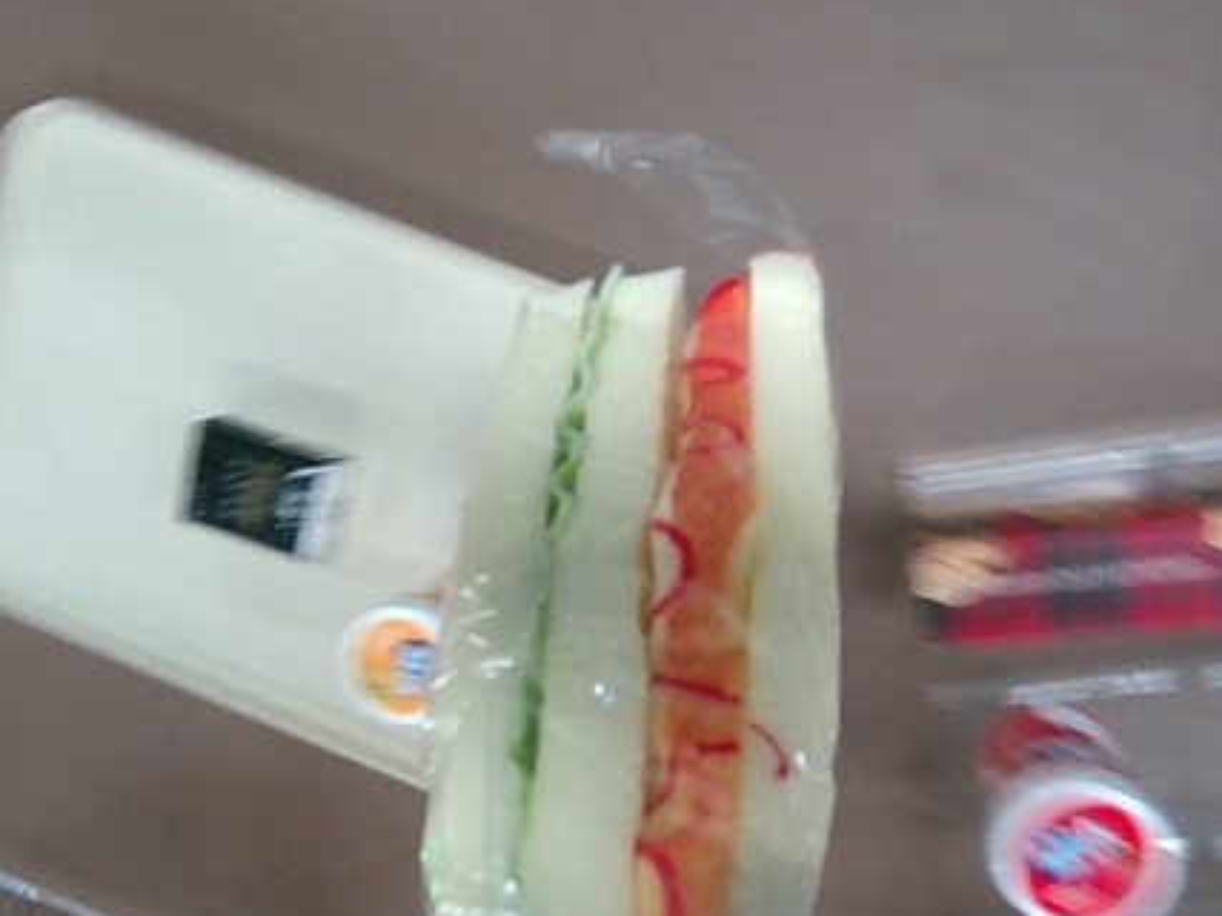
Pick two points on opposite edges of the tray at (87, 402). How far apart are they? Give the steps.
Physical size ≈ 27.4 cm
Edge pixels: (131, 668), (313, 192)
Apparent size = √((313 − 131)² + (668 − 192)²) = 510 px
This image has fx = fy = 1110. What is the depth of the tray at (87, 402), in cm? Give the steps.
Distance = focal length × physical size / apparent size = 1110 × 27.4 / 510 = 59.6 cm
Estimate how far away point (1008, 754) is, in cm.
41.5
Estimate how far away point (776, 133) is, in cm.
49.4
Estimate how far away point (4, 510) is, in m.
0.591
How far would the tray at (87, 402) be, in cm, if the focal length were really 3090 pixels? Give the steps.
Distance = focal length × physical size / apparent size = 3090 × 27.4 / 510 = 166.0 cm
